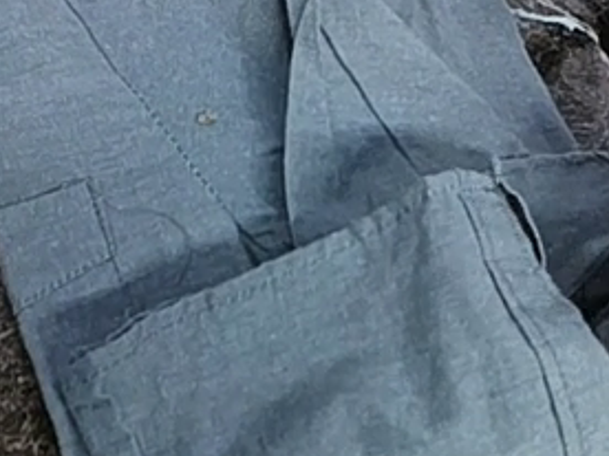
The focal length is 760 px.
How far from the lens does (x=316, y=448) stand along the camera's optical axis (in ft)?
0.63

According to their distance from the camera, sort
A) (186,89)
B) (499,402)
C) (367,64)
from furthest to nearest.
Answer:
(367,64), (186,89), (499,402)

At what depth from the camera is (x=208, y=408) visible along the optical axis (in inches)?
7.36

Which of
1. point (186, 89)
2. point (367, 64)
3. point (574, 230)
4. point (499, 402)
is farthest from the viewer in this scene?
point (574, 230)

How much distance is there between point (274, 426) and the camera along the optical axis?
7.52 inches

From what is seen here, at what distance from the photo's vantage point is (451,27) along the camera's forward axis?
327 mm

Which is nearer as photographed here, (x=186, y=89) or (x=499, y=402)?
(x=499, y=402)

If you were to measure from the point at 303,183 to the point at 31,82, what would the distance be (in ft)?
0.29

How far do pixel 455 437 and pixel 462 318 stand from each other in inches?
1.27

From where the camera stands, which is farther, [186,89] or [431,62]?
[431,62]

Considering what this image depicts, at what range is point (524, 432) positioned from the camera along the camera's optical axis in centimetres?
19.5

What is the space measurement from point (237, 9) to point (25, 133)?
0.298ft

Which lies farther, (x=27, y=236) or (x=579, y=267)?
(x=579, y=267)

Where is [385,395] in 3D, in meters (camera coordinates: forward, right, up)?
(0.203, 0.022, -0.046)

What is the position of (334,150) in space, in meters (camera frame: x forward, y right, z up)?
(0.246, 0.009, 0.025)

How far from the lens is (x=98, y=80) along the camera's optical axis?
0.733ft

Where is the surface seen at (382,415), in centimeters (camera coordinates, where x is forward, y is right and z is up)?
(20.1, 2.1, -5.1)

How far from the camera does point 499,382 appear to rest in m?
0.19

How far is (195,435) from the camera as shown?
0.599 feet

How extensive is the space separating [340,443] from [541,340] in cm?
6.2

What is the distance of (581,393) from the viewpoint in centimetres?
19.7

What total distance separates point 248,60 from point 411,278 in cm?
9.8

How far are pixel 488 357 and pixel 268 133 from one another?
10.1cm
